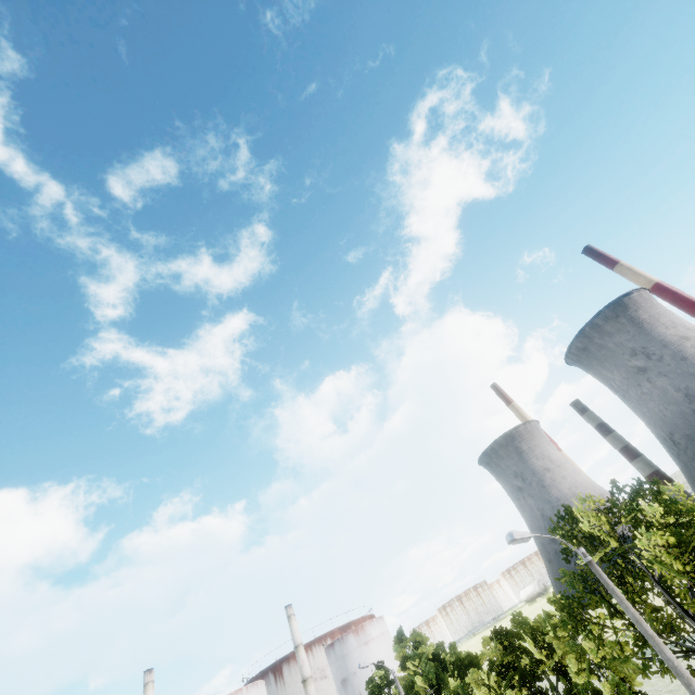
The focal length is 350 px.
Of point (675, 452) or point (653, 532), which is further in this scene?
point (675, 452)

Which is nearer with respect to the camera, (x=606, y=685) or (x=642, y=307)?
(x=606, y=685)

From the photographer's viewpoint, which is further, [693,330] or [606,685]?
[693,330]

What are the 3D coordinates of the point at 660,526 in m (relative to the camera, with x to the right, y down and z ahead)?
(13.14, 7.49, 14.58)

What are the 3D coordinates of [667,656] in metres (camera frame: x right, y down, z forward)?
(9.46, 9.14, 10.28)

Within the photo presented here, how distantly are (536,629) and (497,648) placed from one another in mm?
3112

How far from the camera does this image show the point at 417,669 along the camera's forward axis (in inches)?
1169

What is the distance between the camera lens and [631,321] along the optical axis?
7800 cm

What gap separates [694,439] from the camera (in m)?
66.3

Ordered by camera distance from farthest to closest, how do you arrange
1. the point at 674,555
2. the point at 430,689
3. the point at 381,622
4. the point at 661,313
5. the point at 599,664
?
the point at 661,313 → the point at 381,622 → the point at 430,689 → the point at 599,664 → the point at 674,555

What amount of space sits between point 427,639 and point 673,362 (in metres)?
75.0

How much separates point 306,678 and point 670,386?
8818 centimetres

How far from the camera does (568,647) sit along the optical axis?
19.7 m

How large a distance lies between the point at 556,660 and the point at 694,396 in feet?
233

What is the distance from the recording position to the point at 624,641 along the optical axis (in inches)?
565

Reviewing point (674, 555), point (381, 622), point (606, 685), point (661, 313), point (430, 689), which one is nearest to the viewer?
point (674, 555)

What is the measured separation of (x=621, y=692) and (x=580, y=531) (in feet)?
31.0

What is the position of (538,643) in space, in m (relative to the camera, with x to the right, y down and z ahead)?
(12.86, 19.97, 23.45)

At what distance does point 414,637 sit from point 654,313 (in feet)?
278

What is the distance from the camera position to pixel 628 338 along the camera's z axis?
77.4 metres

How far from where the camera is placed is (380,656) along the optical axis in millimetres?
63719

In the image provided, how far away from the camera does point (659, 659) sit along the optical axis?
12734 millimetres

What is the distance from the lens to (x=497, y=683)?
2395 centimetres
